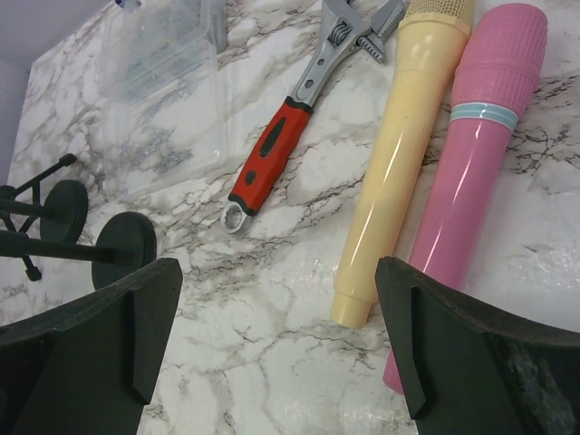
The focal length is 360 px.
The TCP must translate sideways to align with the glossy yellow microphone at 436,26, by 10 centimeters right.
The TCP must translate sideways to align with the pink microphone at 498,70, by 12 centimeters right.
The TCP must translate sideways to align with the wrench at 345,33, by 5 centimeters right.
From where the picture was taken, the wrench at 345,33 is about 30 centimeters away.
